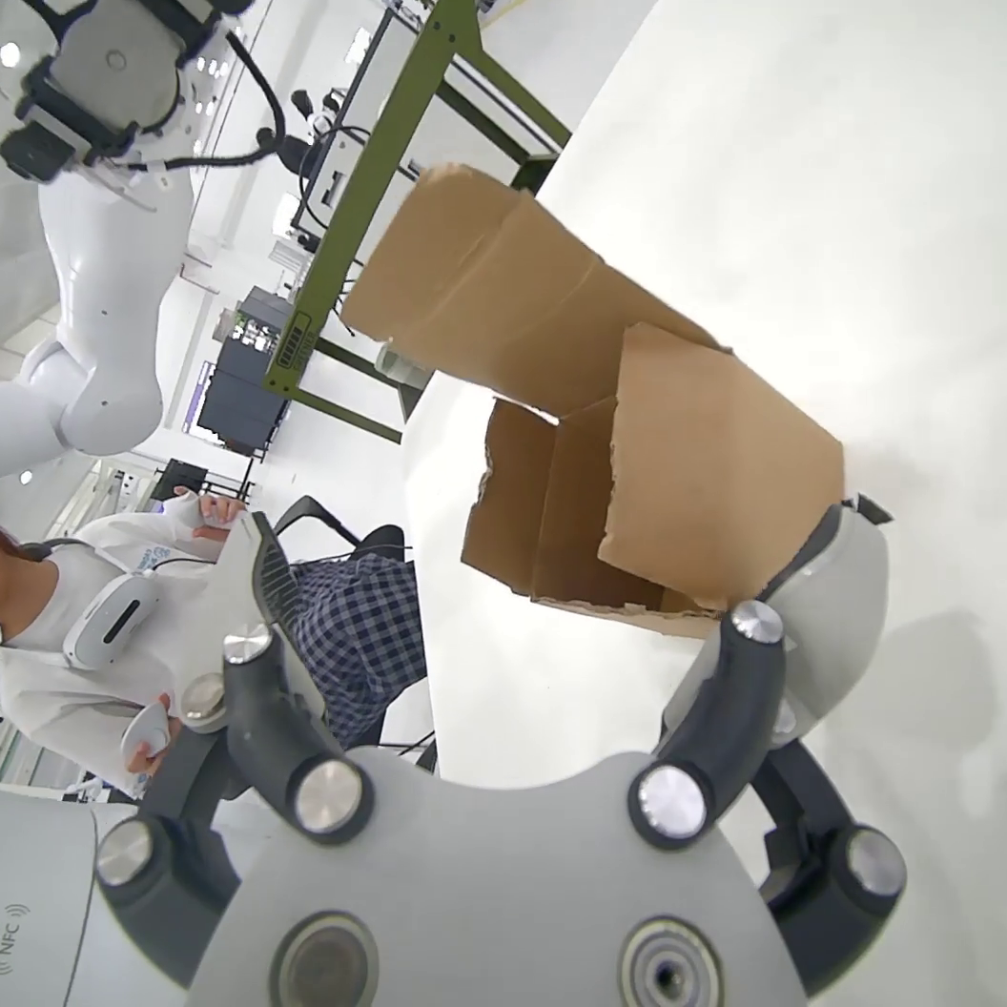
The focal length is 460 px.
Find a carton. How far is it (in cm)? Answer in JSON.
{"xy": [650, 483], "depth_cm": 11.2}
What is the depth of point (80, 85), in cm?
18.3
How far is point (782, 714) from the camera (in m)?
0.076
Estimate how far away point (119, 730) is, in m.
0.630
